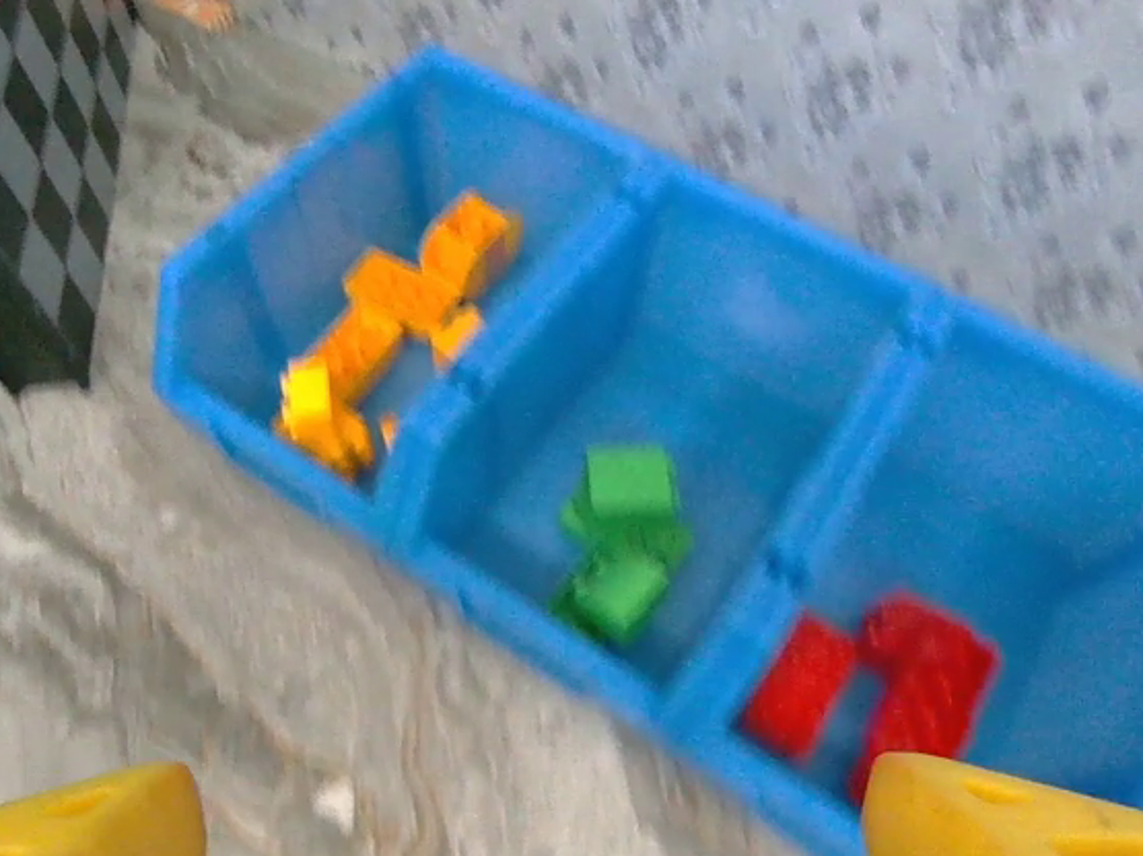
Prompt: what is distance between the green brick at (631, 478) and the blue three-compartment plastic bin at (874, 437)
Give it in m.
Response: roughly 0.109 meters

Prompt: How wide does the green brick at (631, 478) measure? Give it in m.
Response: 0.042 meters or so.

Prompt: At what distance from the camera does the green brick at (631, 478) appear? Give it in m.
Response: 0.385 meters from the camera.

